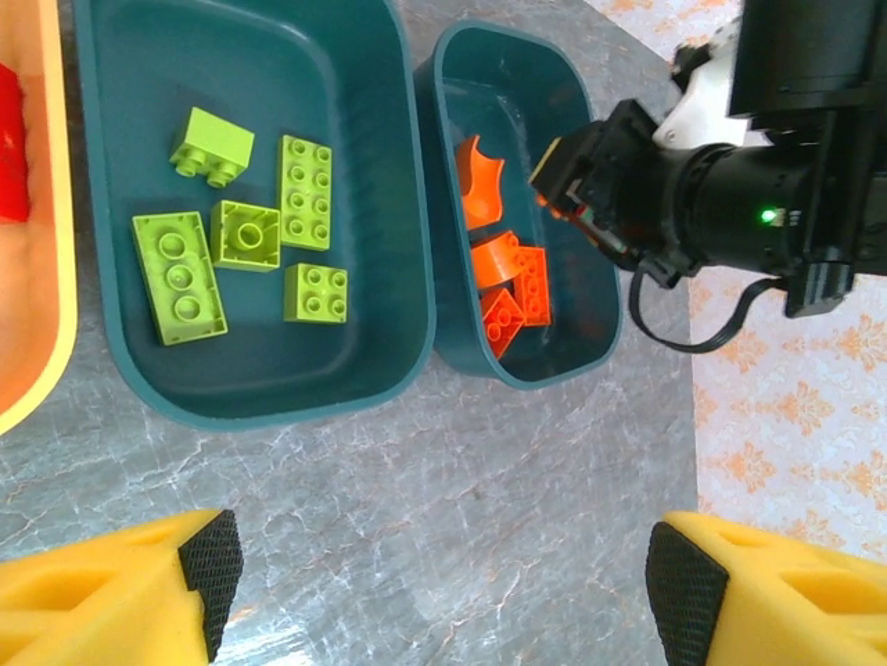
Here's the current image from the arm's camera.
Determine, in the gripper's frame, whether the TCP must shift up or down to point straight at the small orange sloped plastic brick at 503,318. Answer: down
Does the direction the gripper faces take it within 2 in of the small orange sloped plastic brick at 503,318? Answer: nope
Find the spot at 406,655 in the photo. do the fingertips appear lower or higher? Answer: higher
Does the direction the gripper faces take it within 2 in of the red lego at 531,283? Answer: nope
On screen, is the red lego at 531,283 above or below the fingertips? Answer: above
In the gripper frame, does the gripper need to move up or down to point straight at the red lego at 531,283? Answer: down
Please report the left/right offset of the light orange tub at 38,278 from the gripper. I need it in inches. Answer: left: 7 in
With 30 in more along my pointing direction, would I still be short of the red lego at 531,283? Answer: nope
